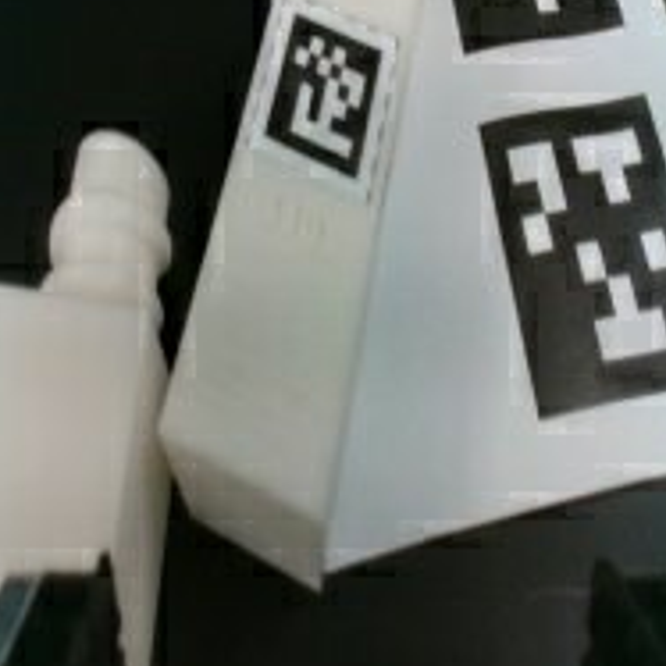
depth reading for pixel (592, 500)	12.8cm
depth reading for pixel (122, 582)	9.7cm
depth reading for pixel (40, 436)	9.7cm
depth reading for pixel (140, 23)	16.2cm
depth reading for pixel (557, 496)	12.7cm
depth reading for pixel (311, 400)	10.0cm
